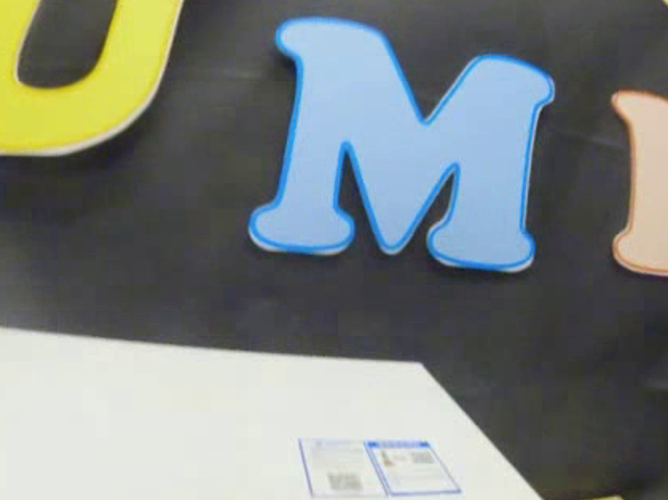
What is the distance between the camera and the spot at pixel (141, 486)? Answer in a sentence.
The spot at pixel (141, 486) sits 21.9 centimeters from the camera.

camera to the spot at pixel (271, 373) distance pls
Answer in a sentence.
In this image, the depth of the spot at pixel (271, 373) is roughly 38.9 centimeters.

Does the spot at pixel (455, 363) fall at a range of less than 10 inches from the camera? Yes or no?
no

